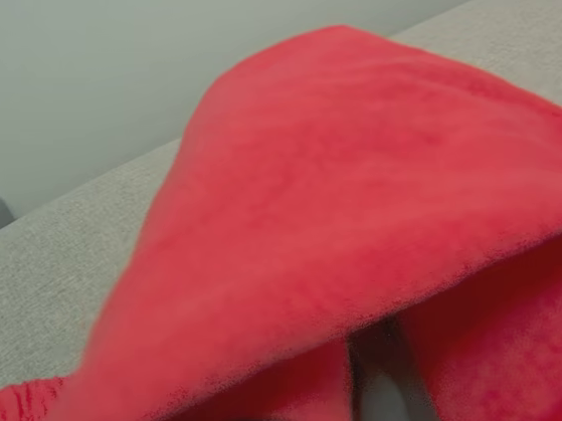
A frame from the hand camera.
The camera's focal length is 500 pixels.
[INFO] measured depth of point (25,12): 52.5 centimetres
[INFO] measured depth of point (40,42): 54.4 centimetres
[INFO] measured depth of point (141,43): 61.1 centimetres
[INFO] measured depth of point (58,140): 59.7 centimetres
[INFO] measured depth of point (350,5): 78.7 centimetres
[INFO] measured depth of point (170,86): 66.0 centimetres
